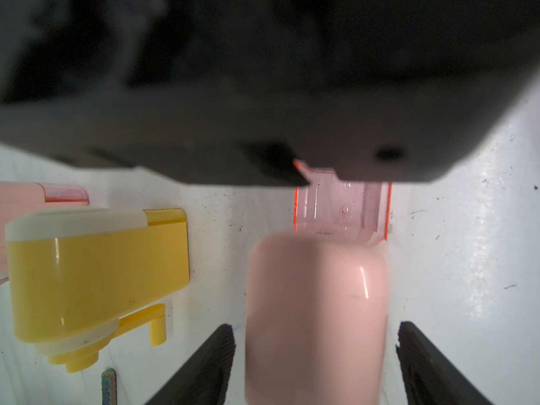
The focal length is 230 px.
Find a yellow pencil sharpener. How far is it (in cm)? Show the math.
Pixel: (94, 262)
Endpoints: (94, 207), (103, 347)
Size in pixels = sqrt((103 - 94)^2 + (347 - 207)^2) = 140 px
Actual size ≈ 7.6 cm
Depth = focal length * actual size / size in pixels = 230 * 7.6 / 140 = 12.5 cm
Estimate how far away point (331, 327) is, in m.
0.071
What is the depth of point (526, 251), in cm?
12.3
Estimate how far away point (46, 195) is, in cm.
19.2
